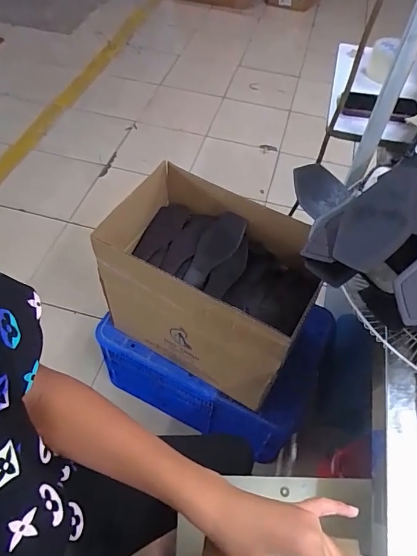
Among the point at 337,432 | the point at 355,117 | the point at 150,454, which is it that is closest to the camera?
the point at 150,454

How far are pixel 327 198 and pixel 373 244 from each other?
0.144 m

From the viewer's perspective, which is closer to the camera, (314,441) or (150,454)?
(150,454)

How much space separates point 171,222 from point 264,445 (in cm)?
62.8

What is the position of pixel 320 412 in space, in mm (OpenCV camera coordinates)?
(306, 366, 1104)

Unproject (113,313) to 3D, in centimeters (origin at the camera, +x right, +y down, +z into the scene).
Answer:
(-24.9, 9.2, 106.3)

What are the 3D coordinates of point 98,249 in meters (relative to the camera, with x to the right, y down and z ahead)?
(-0.228, -0.060, 0.839)

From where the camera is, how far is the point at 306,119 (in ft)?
7.313

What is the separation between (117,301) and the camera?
99.1 cm

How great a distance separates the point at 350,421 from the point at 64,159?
180.9 centimetres

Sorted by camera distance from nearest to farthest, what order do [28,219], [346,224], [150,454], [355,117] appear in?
[150,454] → [346,224] → [355,117] → [28,219]

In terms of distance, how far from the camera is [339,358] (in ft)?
3.493

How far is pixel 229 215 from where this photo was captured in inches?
38.25

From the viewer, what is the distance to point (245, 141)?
2069 mm

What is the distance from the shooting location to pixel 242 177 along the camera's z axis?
207.6 centimetres

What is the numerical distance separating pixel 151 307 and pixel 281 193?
4.394 ft

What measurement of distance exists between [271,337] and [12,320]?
0.458 m

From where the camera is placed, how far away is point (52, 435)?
41.1 cm

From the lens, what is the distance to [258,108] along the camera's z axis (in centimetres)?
225.6

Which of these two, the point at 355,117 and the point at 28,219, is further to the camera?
the point at 28,219

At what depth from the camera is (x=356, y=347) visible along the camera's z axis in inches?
41.10

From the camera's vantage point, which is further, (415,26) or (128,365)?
(128,365)

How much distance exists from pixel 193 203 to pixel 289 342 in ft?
1.509
